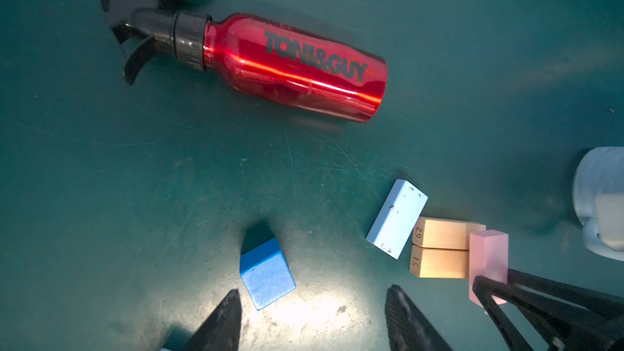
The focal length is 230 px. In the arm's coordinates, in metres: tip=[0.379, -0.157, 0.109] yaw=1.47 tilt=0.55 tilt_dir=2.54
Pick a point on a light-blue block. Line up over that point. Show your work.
Light-blue block: pixel (267, 278)
Where the gripper would land: (276, 231)
Error right in the picture ≈ -0.010 m
Error up in the picture ≈ -0.022 m
Picture right, in the arm's axes = (cos(yaw), sin(yaw)) = (cos(1.47), sin(1.47)) = (0.101, 0.995)
Picture up, in the arm's axes = (-sin(yaw), cos(yaw)) = (-0.995, 0.101)
Move = error right * picture right + error up * picture up = -0.010 * (0.101, 0.995) + (-0.022) * (-0.995, 0.101) = (0.021, -0.012) m
Goal = tip + move = (0.379, -0.157) + (0.021, -0.012) = (0.400, -0.169) m
Length of the move = sqrt(0.021^2 + (-0.012)^2) = 0.024 m
Lined up before the move (within 0.02 m)? 0.024 >= 0.02, so no
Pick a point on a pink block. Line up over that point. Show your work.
Pink block: pixel (488, 242)
Where the gripper would land: (276, 231)
Error right in the picture ≈ 0.182 m
Error up in the picture ≈ -0.014 m
Picture right, in the arm's axes = (cos(yaw), sin(yaw)) = (cos(1.47), sin(1.47)) = (0.101, 0.995)
Picture up, in the arm's axes = (-sin(yaw), cos(yaw)) = (-0.995, 0.101)
Move = error right * picture right + error up * picture up = 0.182 * (0.101, 0.995) + (-0.014) * (-0.995, 0.101) = (0.032, 0.180) m
Goal = tip + move = (0.379, -0.157) + (0.032, 0.180) = (0.411, 0.023) m
Length of the move = sqrt(0.032^2 + 0.180^2) = 0.183 m
Lined up before the move (within 0.02 m)? 0.183 >= 0.02, so no
